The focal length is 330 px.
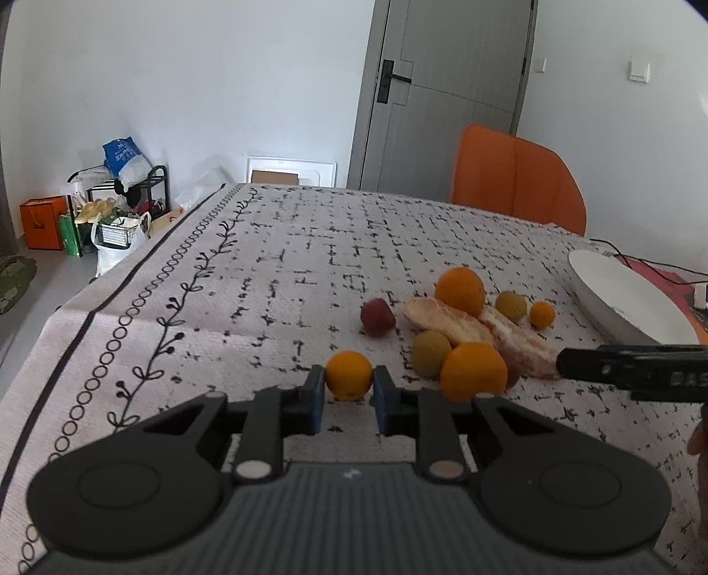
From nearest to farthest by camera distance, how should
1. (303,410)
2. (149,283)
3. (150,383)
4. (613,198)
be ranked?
(303,410) < (150,383) < (149,283) < (613,198)

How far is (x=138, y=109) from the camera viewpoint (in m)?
1.324

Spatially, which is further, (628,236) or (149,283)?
(628,236)

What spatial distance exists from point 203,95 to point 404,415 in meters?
1.827

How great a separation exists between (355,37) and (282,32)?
0.364 m

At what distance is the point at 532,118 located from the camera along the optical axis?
53.72 inches

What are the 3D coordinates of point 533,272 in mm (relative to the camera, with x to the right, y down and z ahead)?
(213, -26, 343)

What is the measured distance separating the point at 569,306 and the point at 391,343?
8.76 inches

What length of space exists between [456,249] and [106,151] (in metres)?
1.768

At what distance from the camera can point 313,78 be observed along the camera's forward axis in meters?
1.371

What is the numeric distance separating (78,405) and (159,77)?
188.0 cm

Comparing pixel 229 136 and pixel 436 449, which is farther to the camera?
pixel 229 136

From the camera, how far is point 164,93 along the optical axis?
1.309 meters

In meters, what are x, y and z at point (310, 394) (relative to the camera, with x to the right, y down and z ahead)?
(-0.013, 0.033, 0.105)

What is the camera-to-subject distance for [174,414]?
78 mm

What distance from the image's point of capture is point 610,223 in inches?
36.54

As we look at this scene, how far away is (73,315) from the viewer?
0.178 metres

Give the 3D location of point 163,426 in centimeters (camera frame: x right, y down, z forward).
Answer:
(-5.1, 3.5, 7.3)

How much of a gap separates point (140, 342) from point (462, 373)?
0.193 meters

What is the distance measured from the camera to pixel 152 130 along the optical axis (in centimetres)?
141.0

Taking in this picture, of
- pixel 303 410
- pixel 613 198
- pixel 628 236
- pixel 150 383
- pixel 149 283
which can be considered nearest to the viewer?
pixel 303 410

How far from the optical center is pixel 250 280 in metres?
0.248

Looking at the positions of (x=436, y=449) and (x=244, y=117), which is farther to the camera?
(x=244, y=117)
